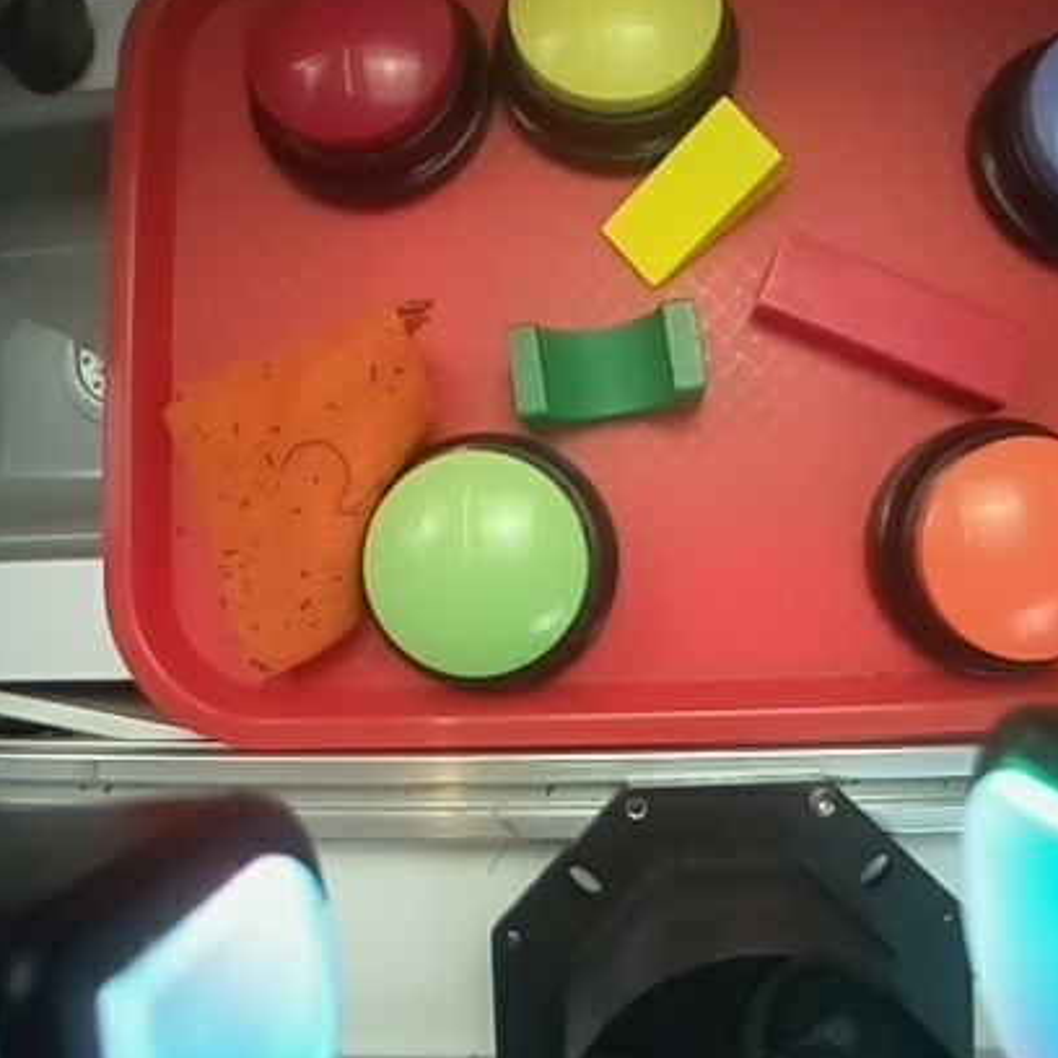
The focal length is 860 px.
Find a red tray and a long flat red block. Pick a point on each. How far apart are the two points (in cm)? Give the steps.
Red tray: at (722, 657), depth ≈ 29.7 cm
Long flat red block: at (893, 320), depth ≈ 28.3 cm
Difference across the image ≈ 12.7 cm
Depth difference = 29.7 − 28.3 = 1.4 cm
Distance = √(difference across the image² + depth difference²) = √(12.7² + 1.4²) = 12.8 cm
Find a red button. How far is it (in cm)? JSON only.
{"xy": [356, 66], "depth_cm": 26.9}
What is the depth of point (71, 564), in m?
0.30
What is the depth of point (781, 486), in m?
0.30
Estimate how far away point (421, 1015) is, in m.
0.29
